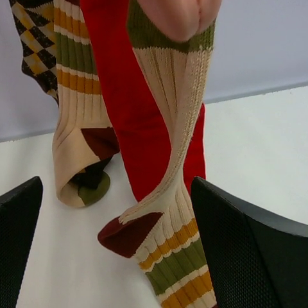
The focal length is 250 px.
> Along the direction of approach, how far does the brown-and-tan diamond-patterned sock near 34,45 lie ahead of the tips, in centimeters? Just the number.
21
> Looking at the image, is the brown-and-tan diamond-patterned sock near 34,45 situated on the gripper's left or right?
left
